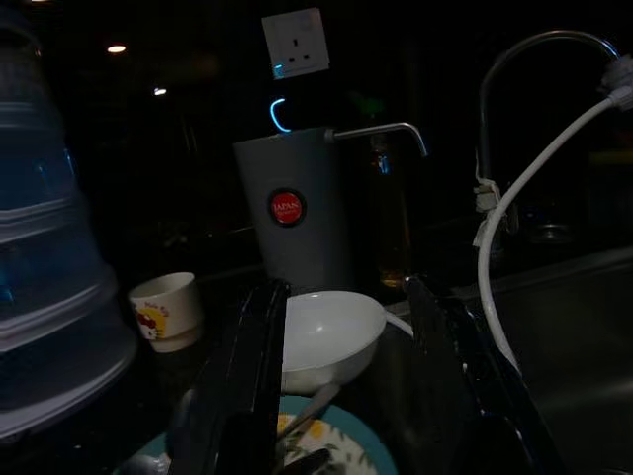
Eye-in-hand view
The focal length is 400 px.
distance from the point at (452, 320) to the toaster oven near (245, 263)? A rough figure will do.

No toaster oven in view.

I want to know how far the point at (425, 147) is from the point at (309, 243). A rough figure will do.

0.17 m.

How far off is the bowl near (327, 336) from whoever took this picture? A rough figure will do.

0.45 m.

